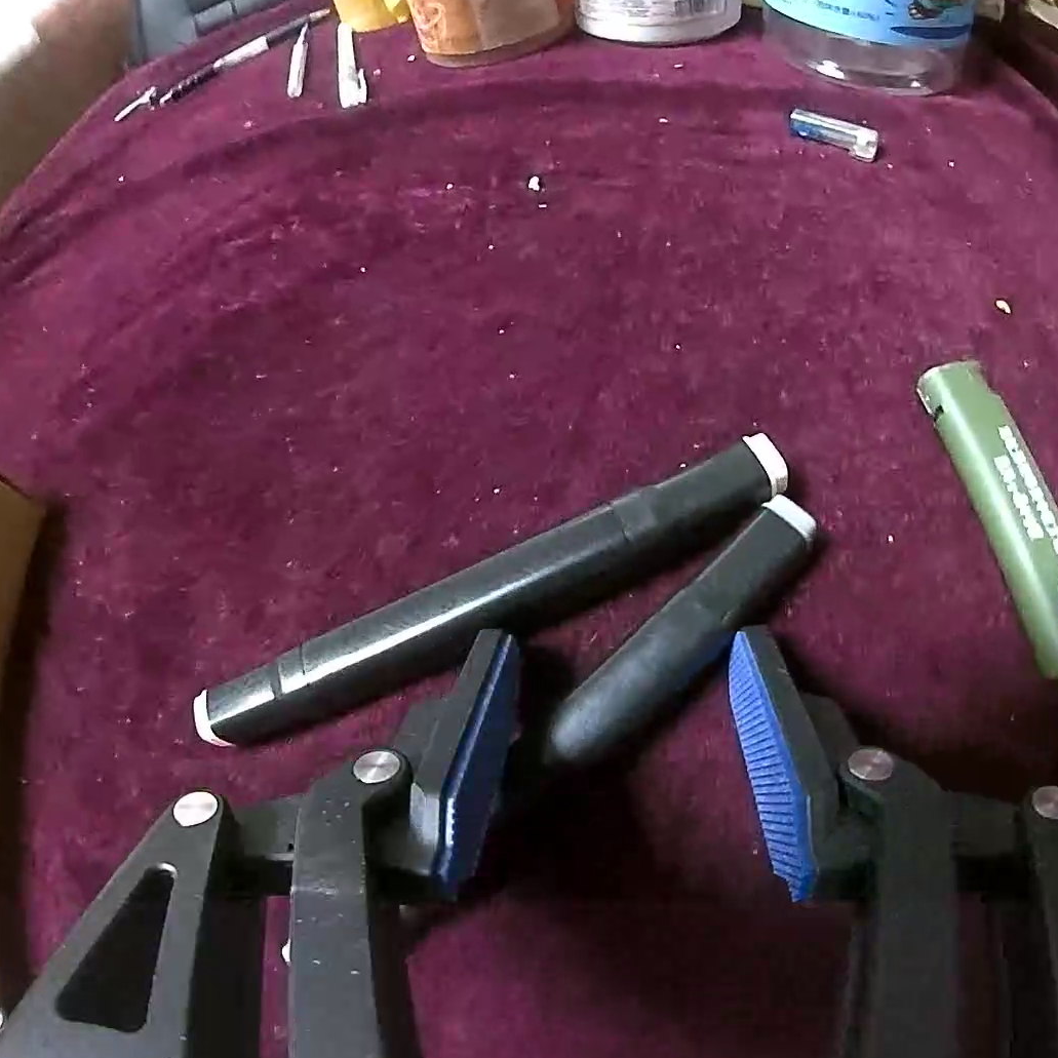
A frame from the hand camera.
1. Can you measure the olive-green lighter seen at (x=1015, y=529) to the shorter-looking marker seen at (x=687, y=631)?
3.0in
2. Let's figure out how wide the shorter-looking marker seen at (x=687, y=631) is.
0.6in
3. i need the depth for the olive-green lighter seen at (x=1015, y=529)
4.7in
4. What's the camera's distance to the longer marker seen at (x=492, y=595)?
5.0in
